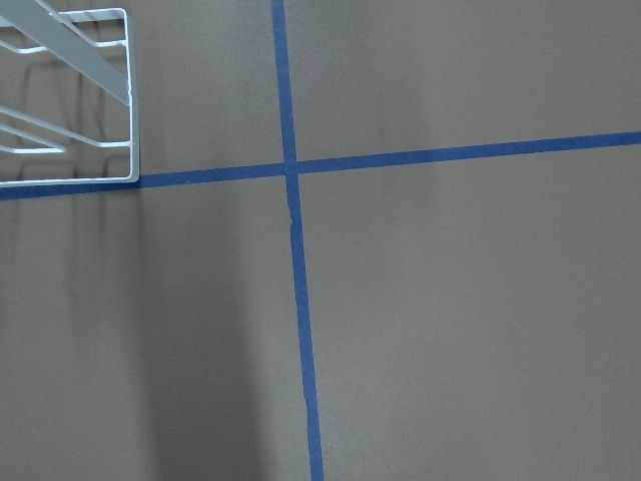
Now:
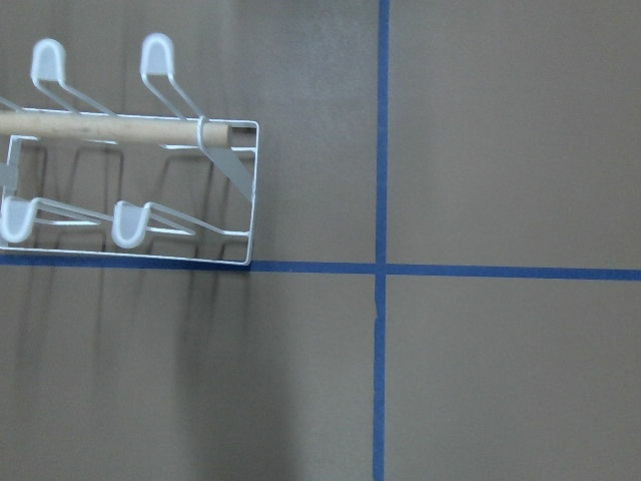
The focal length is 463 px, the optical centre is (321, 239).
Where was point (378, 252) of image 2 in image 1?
[286, 149]
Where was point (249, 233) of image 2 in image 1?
[131, 143]
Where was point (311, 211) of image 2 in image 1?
[204, 111]
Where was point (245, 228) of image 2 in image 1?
[126, 137]
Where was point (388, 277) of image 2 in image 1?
[300, 177]
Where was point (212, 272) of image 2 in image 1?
[97, 194]
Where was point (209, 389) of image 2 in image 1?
[111, 325]
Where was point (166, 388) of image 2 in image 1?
[62, 330]
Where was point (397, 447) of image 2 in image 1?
[328, 364]
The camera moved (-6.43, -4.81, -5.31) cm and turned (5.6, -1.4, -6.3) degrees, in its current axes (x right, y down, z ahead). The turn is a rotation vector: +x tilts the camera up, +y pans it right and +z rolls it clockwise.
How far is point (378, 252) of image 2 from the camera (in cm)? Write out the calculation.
Match in image 1: (286, 149)
Lens distortion: small
With the camera's turn undone = (286, 149) rotated by (-5.6, 1.4, 6.3) degrees = (305, 193)
Disparity in x = 305 − 378 = -73 px
Pixels from centre = 305 − 321 = -16 px
Depth = (focal length × move right − pixels from centre × move ahead) ÷ disparity = (463 × (-6.43) − (-16) × (-5.31)) ÷ (-73) = (-2977.09 − 84.96) ÷ (-73) = -3062.05 ÷ (-73) = 41.9 cm
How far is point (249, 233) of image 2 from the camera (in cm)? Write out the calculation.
Match in image 1: (131, 143)
Lens distortion: small
With the camera's turn undone = (131, 143) rotated by (-5.6, 1.4, 6.3) degrees = (156, 171)
Disparity in x = 156 − 249 = -93 px
Pixels from centre = 156 − 321 = -165 px
Depth = (focal length × move right − pixels from centre × move ahead) ÷ disparity = (463 × (-6.43) − (-165) × (-5.31)) ÷ (-93) = (-2977.09 − 876.15) ÷ (-93) = -3853.24 ÷ (-93) = 41.4 cm
